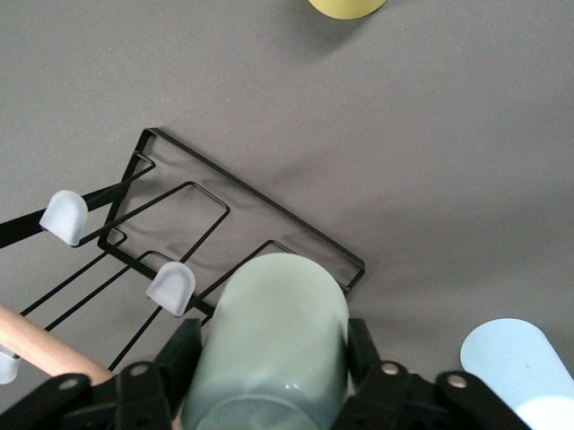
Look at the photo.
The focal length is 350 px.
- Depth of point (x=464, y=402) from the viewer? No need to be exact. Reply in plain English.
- Approximately 4 inches.
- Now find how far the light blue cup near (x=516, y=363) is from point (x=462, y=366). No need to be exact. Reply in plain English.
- Estimated: 3 inches.
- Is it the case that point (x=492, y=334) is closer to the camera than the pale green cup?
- no
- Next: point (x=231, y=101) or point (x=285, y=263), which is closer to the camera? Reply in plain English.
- The closer one is point (x=285, y=263).
